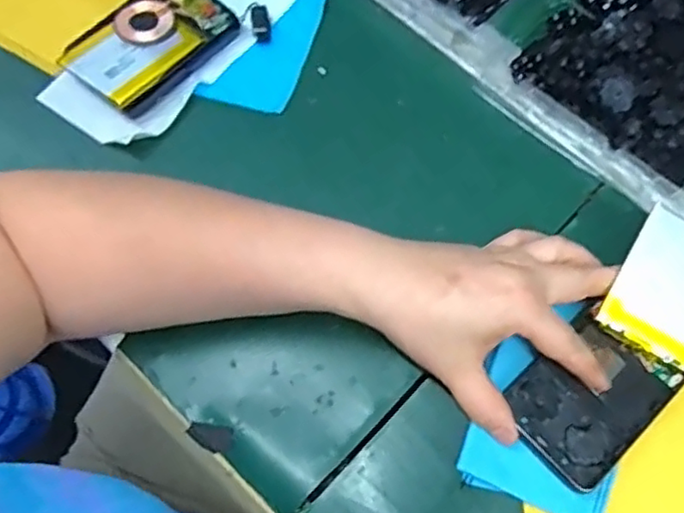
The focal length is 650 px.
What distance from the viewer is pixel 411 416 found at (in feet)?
1.253

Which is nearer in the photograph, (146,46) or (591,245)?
(591,245)

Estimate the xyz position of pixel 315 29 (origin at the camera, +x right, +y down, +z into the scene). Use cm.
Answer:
(-1.7, -16.5, 49.0)

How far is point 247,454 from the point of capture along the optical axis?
38.2 centimetres

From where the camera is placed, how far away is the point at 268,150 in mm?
464

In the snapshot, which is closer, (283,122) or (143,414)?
(283,122)

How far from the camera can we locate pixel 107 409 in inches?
22.70

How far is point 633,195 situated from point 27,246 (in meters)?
0.363

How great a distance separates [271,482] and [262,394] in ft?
0.169

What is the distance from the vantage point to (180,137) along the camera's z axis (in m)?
0.462

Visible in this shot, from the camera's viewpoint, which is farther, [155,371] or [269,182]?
[269,182]

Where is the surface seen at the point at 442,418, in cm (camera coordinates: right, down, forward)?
(6.0, 9.7, 37.9)

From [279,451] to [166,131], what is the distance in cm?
23.0

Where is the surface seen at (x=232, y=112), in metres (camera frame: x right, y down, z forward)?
(-0.073, -0.098, 0.466)

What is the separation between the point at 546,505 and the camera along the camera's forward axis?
34.8 cm

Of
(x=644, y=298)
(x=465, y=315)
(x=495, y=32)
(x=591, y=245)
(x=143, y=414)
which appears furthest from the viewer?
(x=143, y=414)

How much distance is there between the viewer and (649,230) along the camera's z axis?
1.210ft

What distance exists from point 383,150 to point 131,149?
0.555 ft

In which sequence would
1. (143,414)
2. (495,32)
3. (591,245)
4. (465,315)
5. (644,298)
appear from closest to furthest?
(465,315), (644,298), (591,245), (495,32), (143,414)

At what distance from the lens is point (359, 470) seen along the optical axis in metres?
0.373

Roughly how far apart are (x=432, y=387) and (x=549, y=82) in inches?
8.51

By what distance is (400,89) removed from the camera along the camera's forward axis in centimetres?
46.2

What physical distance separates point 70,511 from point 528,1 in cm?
41.9
